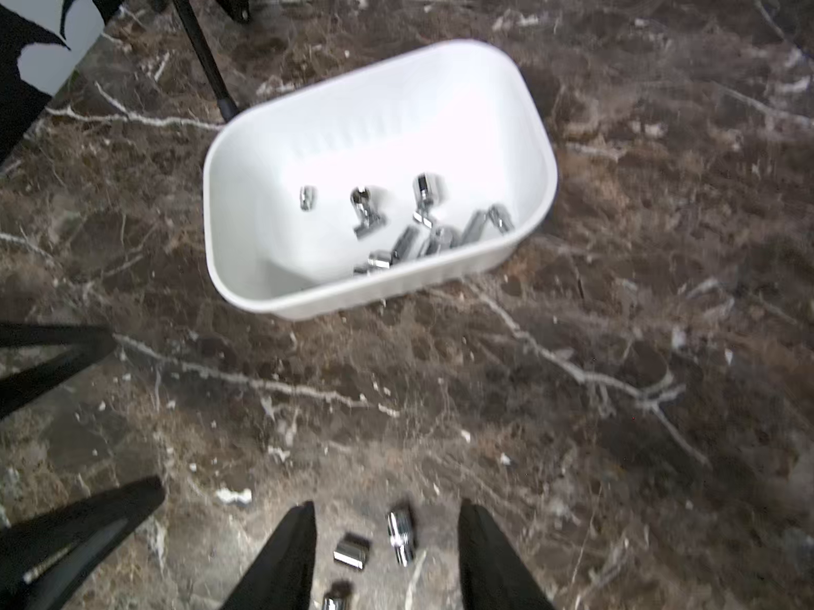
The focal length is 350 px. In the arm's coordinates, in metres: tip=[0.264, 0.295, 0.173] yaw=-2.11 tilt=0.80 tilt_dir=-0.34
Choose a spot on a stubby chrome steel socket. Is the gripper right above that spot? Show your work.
Stubby chrome steel socket: at (398, 516)
Where the gripper would land: (430, 471)
Offset right in the picture ≈ -0.021 m
Offset up in the picture ≈ -0.025 m
Picture right, in the arm's axes = (cos(yaw), sin(yaw)) = (cos(-2.11), sin(-2.11)) = (-0.513, -0.858)
Picture up, in the arm's axes = (-sin(yaw), cos(yaw)) = (0.858, -0.513)
Move = offset right × picture right + offset up × picture up = -0.021 × (-0.513, -0.858) + (-0.025) × (0.858, -0.513) = (-0.011, 0.031) m
Target = tip + move = (0.264, 0.295) + (-0.011, 0.031) = (0.253, 0.326) m
Length of the move = √((-0.011)² + 0.031²) = 0.033 m
Lined up (within 0.02 m)? 0.033 ≥ 0.02, so no
